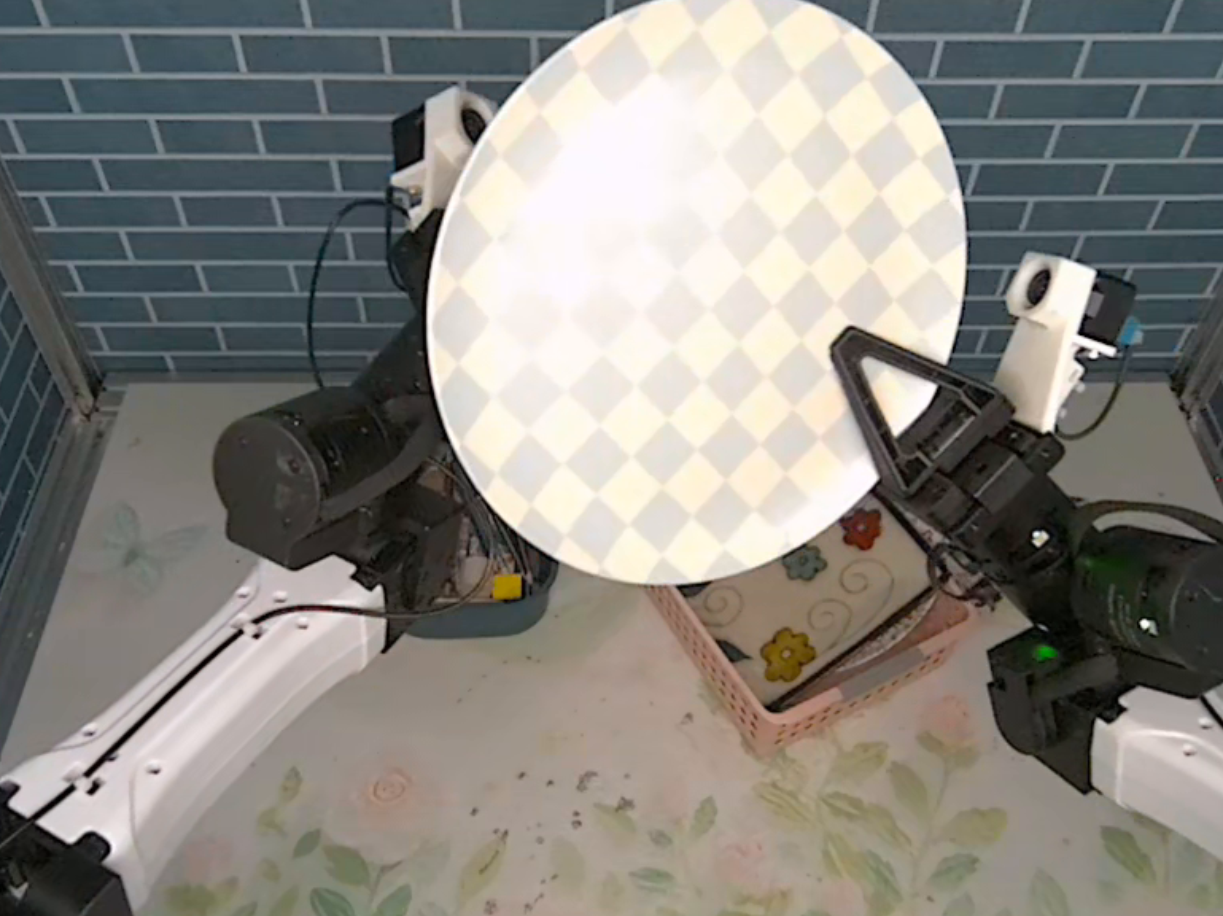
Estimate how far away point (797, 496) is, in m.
0.548
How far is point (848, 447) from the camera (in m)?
0.557
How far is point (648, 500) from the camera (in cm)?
53.0
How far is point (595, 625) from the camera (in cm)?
103.5
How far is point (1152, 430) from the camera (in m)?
1.212
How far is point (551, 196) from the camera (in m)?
0.441
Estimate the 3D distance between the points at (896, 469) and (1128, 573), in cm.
11.4
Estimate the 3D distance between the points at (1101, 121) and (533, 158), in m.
0.784
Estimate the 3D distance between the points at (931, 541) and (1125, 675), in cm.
42.4
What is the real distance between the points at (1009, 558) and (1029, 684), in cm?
7.3
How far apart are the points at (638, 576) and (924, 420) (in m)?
0.156
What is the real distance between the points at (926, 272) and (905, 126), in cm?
6.9
